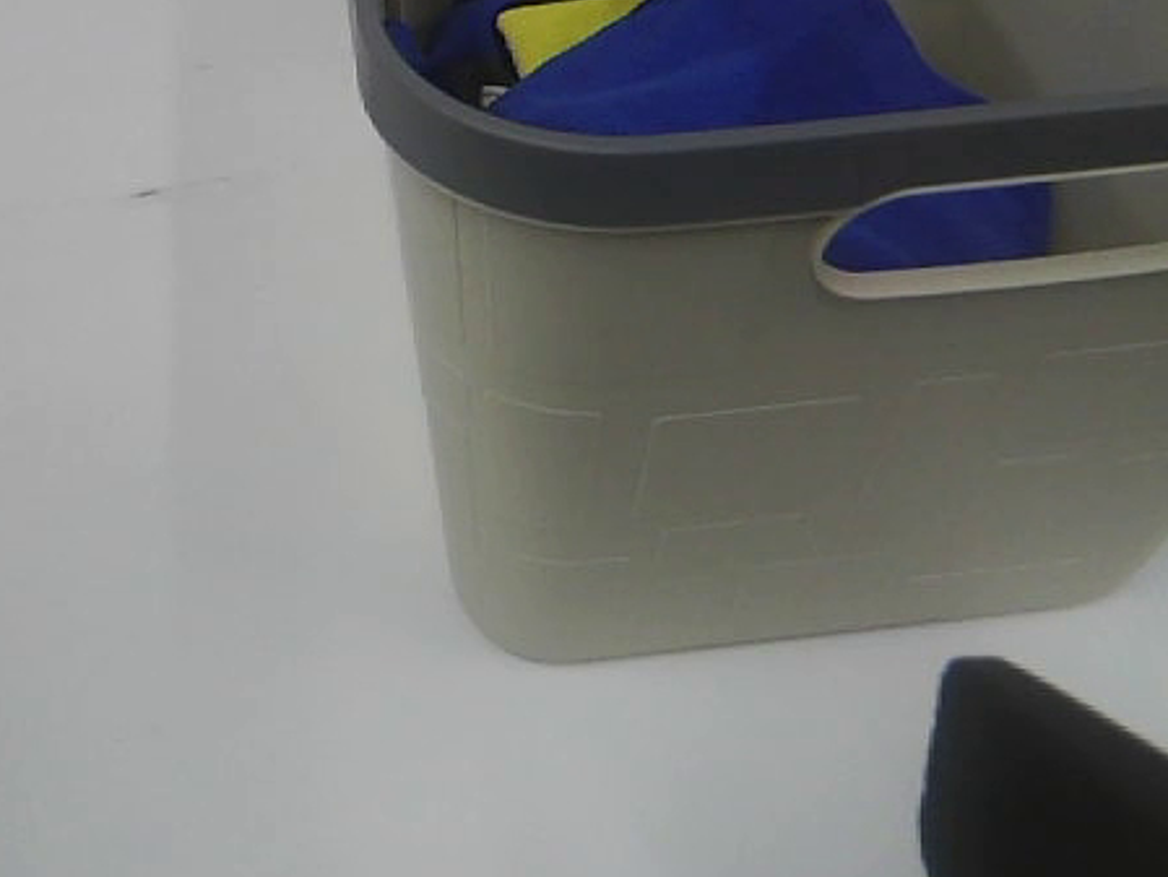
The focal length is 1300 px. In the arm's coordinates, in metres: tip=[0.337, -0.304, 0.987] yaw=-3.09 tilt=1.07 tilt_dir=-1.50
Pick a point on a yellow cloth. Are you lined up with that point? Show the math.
Yellow cloth: at (563, 19)
Spot straight below the gripper: below the picture
Error right in the picture ≈ 0.054 m
Error up in the picture ≈ 0.377 m
Picture right, in the arm's axes = (cos(yaw), sin(yaw)) = (cos(-3.09), sin(-3.09)) = (-0.999, -0.052)
Picture up, in the arm's axes = (-sin(yaw), cos(yaw)) = (0.052, -0.999)
Move = error right × picture right + error up × picture up = 0.054 × (-0.999, -0.052) + 0.377 × (0.052, -0.999) = (-0.034, -0.379) m
New position = tip + move = (0.337, -0.304) + (-0.034, -0.379) = (0.303, -0.683) m
Distance to move = √((-0.034)² + (-0.379)²) = 0.381 m
Lined up (within 0.02 m)? 0.381 ≥ 0.02, so no
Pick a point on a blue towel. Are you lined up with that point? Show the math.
Blue towel: at (737, 66)
Spot straight below the gripper: below the picture
Error right in the picture ≈ 0.108 m
Error up in the picture ≈ 0.323 m
Picture right, in the arm's axes = (cos(yaw), sin(yaw)) = (cos(-3.09), sin(-3.09)) = (-0.999, -0.052)
Picture up, in the arm's axes = (-sin(yaw), cos(yaw)) = (0.052, -0.999)
Move = error right × picture right + error up × picture up = 0.108 × (-0.999, -0.052) + 0.323 × (0.052, -0.999) = (-0.091, -0.328) m
New position = tip + move = (0.337, -0.304) + (-0.091, -0.328) = (0.246, -0.632) m
Distance to move = √((-0.091)² + (-0.328)²) = 0.340 m
Lined up (within 0.02 m)? 0.340 ≥ 0.02, so no
